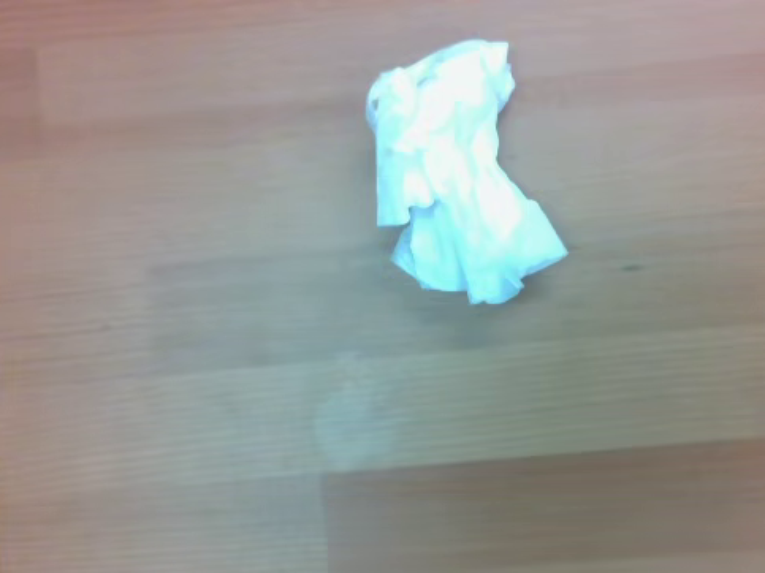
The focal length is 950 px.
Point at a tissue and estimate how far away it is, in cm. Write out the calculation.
Location: (458, 170)
Edges: (421, 60), (490, 302)
Size in pixels = √((490 - 421)² + (302 - 60)²) = 252 px
Physical size ≈ 9.2 cm
Depth = focal length × physical size / size in pixels = 950 × 9.2 / 252 = 34.7 cm
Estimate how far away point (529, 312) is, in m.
0.360
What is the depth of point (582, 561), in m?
0.359
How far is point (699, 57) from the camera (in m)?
0.361
